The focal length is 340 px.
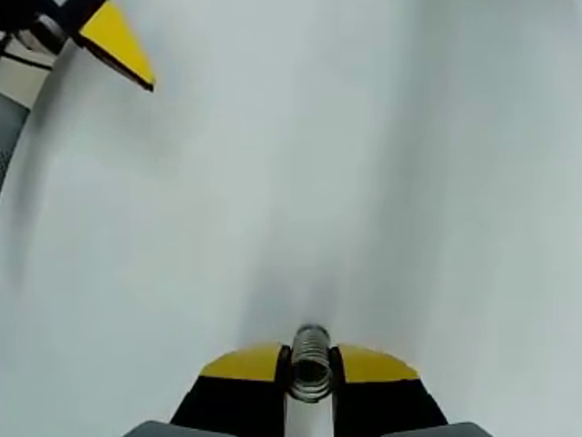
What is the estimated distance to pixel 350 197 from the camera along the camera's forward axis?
17.6cm

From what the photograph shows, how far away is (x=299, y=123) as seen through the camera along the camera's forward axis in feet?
0.613

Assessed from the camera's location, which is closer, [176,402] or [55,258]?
[176,402]

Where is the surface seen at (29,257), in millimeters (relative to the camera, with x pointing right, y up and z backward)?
(-180, -29, -184)

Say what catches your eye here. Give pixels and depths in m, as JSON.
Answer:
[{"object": "coil", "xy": [308, 363], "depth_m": 0.110}]

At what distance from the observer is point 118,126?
19.7 centimetres

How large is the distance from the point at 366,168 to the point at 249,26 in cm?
12.8

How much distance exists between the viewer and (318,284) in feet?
0.551

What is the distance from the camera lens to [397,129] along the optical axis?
18.1cm

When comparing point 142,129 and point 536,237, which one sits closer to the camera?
point 536,237

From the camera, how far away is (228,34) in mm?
205

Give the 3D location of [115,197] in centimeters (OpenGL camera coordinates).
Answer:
(-10.6, 1.1, -18.7)

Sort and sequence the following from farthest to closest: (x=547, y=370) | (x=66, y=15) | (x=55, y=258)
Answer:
(x=55, y=258) > (x=547, y=370) > (x=66, y=15)

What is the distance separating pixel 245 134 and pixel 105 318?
135 mm

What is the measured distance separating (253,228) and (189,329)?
6.4cm

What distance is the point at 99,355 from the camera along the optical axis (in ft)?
0.551

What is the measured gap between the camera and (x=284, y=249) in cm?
17.3

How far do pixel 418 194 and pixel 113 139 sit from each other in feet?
0.617
